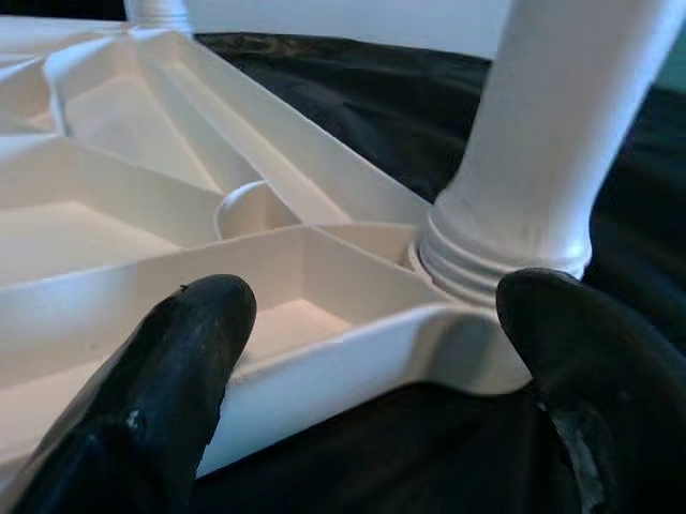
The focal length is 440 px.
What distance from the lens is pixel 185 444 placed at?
2.60 inches

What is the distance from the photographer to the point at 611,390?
0.066m

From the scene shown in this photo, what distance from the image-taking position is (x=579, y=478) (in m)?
0.073

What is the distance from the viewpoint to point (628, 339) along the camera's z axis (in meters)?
0.068

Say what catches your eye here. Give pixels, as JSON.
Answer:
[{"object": "threaded leg socket", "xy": [505, 257]}]

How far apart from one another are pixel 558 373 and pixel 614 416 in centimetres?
1.5

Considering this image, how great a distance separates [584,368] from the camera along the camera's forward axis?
0.073 m

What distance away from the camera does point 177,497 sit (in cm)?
6.5

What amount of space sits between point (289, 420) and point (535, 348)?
2.42 inches

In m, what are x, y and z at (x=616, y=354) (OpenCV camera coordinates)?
(0.043, 0.016, 0.068)

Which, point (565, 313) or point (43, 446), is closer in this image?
point (43, 446)

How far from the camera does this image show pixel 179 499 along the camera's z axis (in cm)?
6.5

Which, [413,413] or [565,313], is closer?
[565,313]

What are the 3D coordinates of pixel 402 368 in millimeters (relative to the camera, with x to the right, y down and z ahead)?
(17, 34, 125)

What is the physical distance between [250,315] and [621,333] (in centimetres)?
7.4

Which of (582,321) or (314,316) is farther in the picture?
(314,316)

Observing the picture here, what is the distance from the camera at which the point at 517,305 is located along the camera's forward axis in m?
0.091
